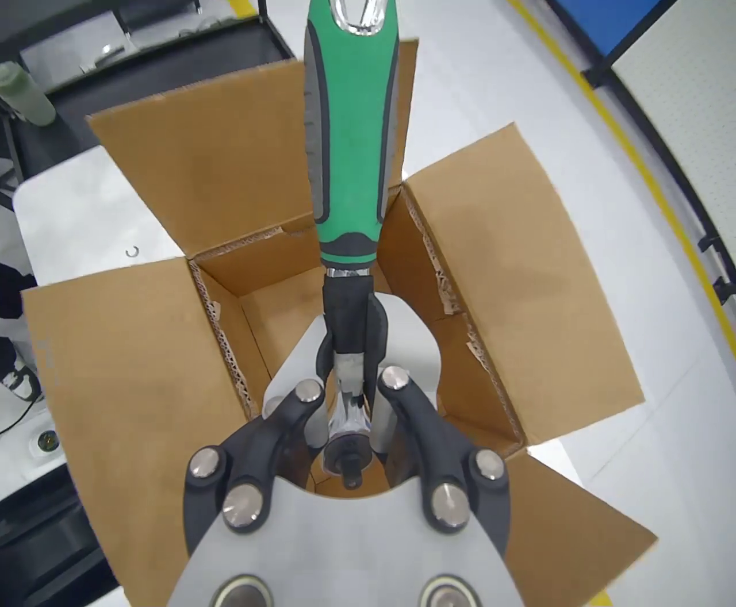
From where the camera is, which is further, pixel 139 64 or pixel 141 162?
pixel 139 64

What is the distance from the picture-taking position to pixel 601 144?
60.32 inches

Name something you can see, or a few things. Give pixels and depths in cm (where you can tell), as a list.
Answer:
- ratchet wrench (351, 131)
- open cardboard box (114, 356): 20.9 cm

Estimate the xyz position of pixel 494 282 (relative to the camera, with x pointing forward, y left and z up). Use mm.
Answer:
(266, -127, 14)

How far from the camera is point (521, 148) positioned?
10.66 inches

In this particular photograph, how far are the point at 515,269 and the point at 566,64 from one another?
2.284 meters

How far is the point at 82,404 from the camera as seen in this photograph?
191 mm

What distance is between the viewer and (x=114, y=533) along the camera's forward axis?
17.6cm

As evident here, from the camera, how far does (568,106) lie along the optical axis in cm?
154.2

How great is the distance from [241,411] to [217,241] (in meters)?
0.155

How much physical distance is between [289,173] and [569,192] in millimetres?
1725

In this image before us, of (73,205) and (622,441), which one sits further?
(622,441)

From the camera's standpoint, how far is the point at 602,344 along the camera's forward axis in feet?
0.825

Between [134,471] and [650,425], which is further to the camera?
[650,425]

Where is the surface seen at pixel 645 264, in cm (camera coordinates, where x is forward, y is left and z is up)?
(143.1, -155.6, 18.5)

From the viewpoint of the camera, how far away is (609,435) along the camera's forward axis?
1204mm

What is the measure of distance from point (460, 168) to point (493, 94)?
1.643 meters

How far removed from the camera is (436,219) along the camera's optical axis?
0.918 ft
